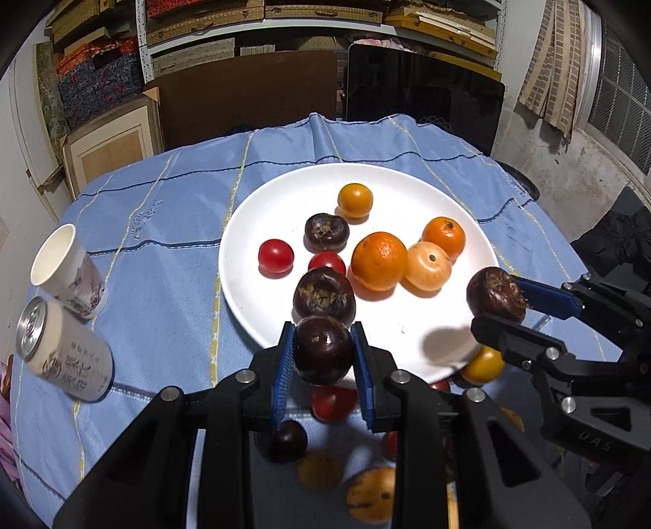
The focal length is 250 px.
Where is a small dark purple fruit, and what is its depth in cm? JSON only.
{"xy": [324, 354], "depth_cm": 9.8}
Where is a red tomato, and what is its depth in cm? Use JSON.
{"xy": [332, 403], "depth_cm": 13.6}
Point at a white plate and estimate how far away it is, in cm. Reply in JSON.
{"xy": [240, 281], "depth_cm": 19.0}
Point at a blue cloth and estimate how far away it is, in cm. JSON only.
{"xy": [163, 212], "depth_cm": 28.1}
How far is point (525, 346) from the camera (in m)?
0.082
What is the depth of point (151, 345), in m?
0.172
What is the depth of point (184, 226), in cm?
26.4
